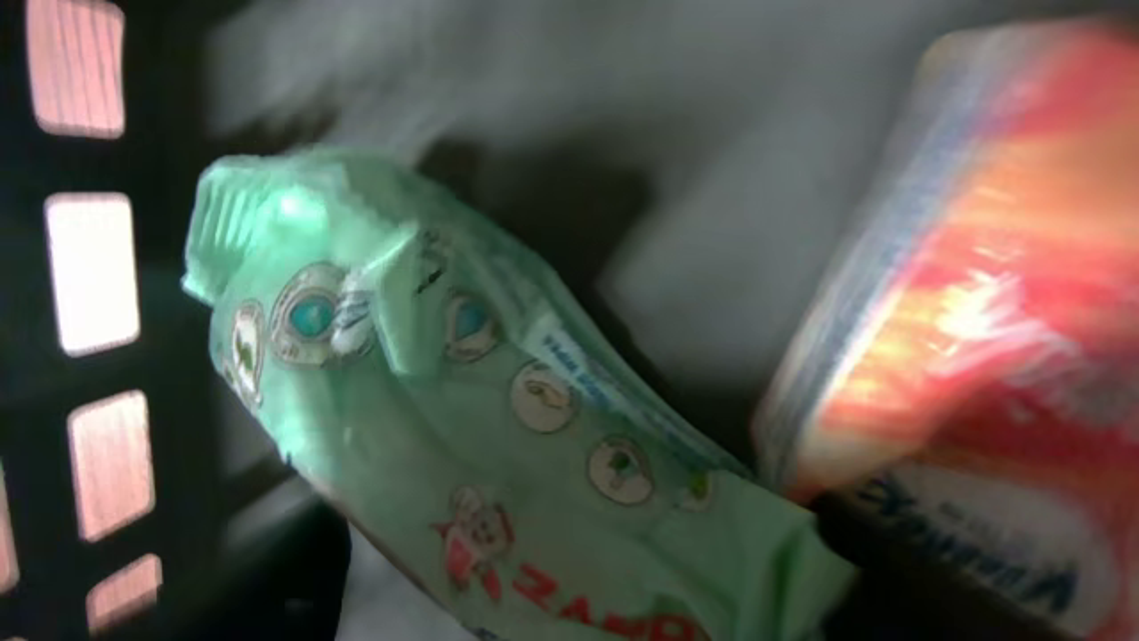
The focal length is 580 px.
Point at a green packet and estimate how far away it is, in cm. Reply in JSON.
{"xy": [445, 397], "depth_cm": 8.3}
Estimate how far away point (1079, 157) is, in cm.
7.2
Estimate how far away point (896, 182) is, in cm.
8.7
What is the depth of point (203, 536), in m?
0.124
